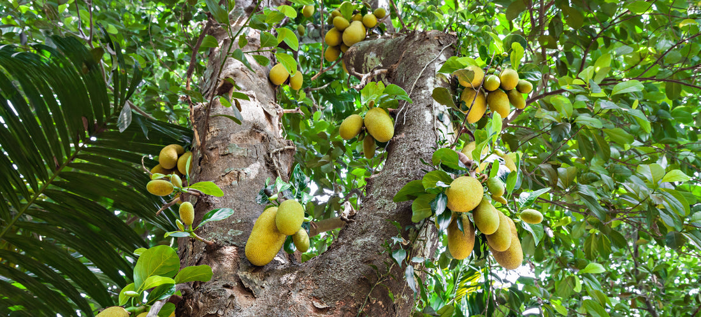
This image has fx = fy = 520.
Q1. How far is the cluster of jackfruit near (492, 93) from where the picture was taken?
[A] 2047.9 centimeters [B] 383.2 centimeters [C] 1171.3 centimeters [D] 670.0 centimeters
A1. B

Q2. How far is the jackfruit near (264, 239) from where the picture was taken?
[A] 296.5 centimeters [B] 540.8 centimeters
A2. A

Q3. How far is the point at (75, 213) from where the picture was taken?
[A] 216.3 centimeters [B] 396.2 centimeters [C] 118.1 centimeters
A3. B

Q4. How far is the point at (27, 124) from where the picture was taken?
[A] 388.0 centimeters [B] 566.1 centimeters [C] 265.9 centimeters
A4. A

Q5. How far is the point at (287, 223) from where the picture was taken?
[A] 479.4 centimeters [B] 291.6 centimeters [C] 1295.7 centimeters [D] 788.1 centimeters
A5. B

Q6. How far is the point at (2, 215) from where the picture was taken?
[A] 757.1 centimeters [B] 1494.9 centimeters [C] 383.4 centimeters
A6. C

